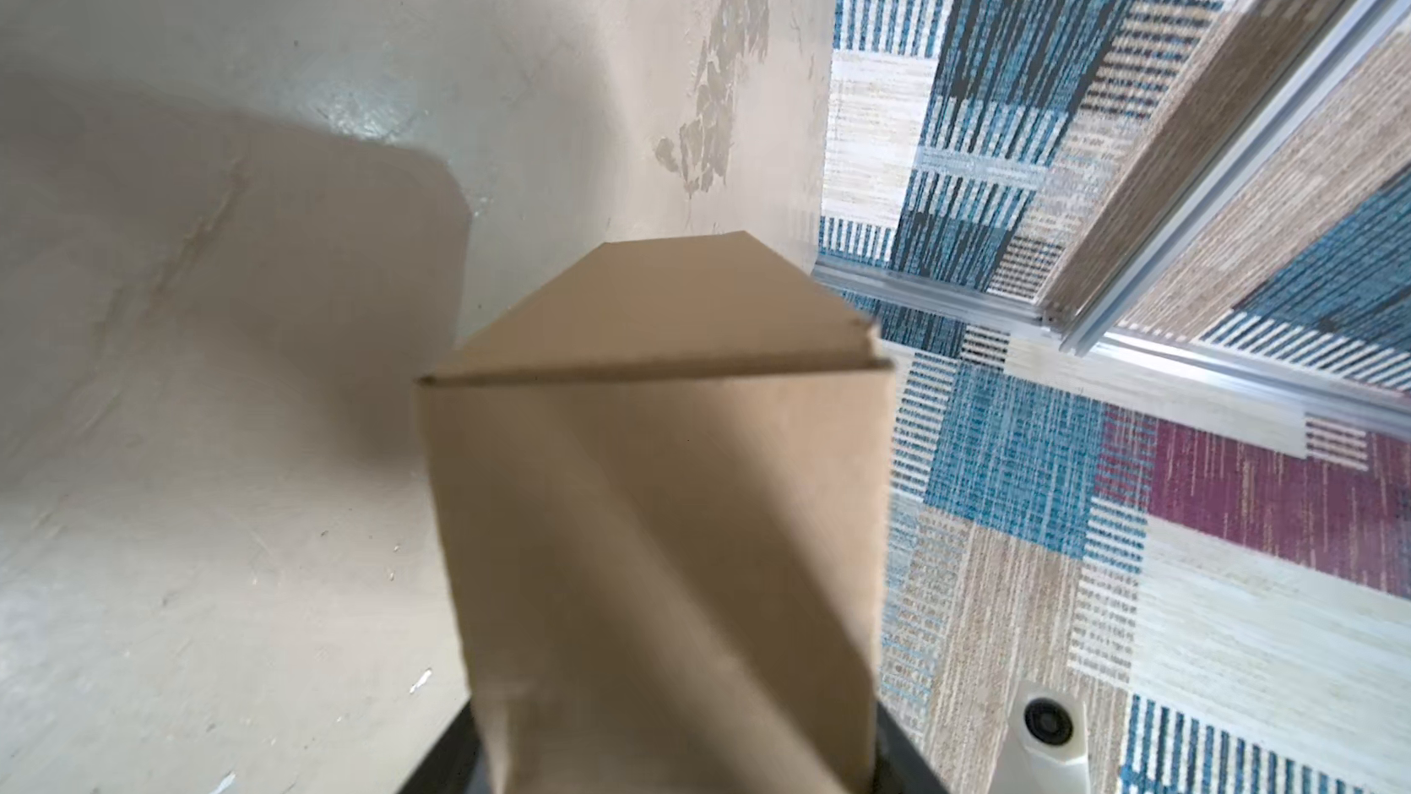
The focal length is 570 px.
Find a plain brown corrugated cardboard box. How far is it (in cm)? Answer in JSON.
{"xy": [659, 426], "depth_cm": 5.5}
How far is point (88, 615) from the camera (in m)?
0.120
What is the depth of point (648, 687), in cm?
6.4
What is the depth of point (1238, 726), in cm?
61.3
